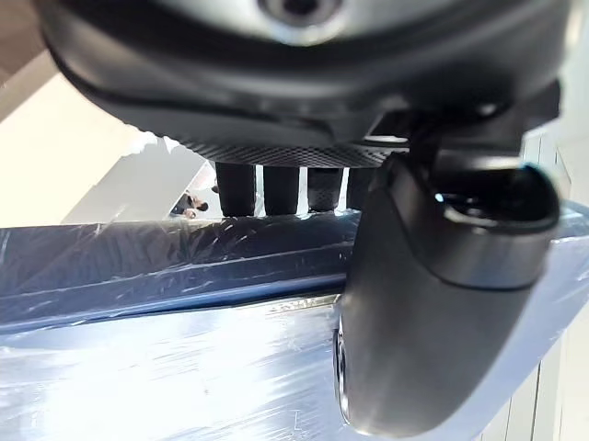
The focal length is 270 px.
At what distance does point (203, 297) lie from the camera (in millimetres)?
72

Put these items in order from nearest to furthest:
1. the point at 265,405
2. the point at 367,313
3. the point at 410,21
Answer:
1. the point at 410,21
2. the point at 367,313
3. the point at 265,405

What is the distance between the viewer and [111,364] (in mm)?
74

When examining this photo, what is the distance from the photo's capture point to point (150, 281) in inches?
2.84

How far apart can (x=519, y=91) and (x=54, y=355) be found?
115 millimetres

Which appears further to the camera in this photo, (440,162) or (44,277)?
(44,277)

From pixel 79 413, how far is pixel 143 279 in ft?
0.162

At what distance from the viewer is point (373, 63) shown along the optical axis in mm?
43

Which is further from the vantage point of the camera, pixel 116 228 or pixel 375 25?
pixel 116 228

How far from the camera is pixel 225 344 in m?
0.080

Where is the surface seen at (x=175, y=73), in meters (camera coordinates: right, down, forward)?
(-0.021, -0.026, 0.044)

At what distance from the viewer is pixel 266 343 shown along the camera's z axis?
3.27 inches

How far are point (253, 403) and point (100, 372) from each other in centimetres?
5.0

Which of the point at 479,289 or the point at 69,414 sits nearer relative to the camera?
the point at 479,289

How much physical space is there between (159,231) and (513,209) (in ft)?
0.279

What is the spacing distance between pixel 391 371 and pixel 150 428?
0.281 feet

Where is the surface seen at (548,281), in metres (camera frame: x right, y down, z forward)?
(0.092, 0.018, 0.104)

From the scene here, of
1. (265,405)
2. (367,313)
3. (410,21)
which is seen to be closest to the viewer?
(410,21)

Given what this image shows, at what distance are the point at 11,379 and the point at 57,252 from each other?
0.113ft

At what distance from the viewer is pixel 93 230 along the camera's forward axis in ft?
0.254

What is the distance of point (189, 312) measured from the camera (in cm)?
7.2

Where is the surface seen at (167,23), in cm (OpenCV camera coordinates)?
(-2.0, -3.1, 4.0)

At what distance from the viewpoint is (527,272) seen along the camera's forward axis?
4.4 centimetres
